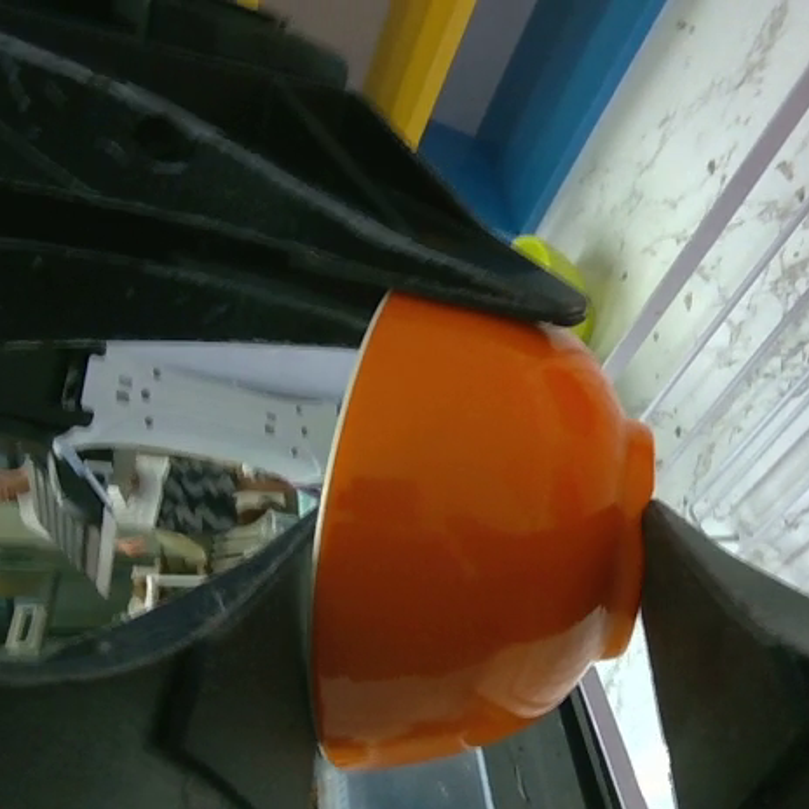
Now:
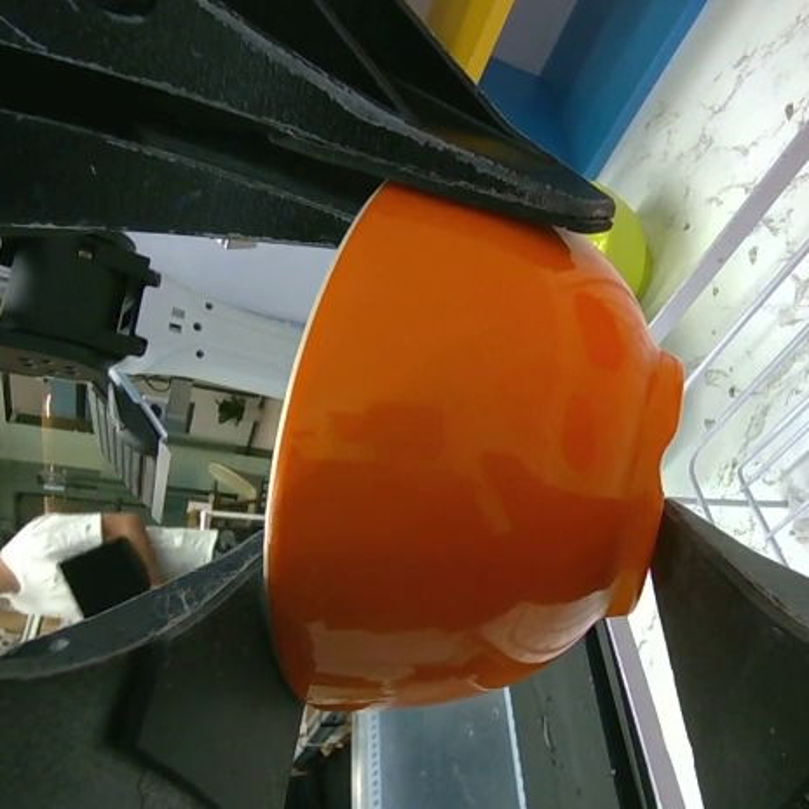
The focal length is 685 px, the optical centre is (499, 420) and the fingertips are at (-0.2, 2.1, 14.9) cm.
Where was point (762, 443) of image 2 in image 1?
[710, 481]
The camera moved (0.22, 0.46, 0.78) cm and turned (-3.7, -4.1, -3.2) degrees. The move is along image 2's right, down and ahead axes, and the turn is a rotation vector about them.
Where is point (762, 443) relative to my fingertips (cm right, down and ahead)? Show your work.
In image 1: (710, 481)
Lens distortion: small
With the camera's turn undone = (710, 481) rotated by (3.7, 4.1, 3.2) degrees = (761, 451)
Disparity in y = 451 - 443 = 8 px, too small to triangulate
Depth by eye ≈ 36.4 cm
Right of the camera = (x - centre x) * depth / focal length = (762 - 499) * 36.4 / 685 = 14.0 cm
Down from the camera = (y - centre y) * depth / focal length = (443 - 420) * 36.4 / 685 = 1.2 cm
Offset = (right, down, depth) - fingertips = (14.0, 1.2, 36.4) - (-0.2, 2.1, 14.9) = (14.2, -0.9, 21.5) cm
If I closed now, would that point be between the fingertips? no
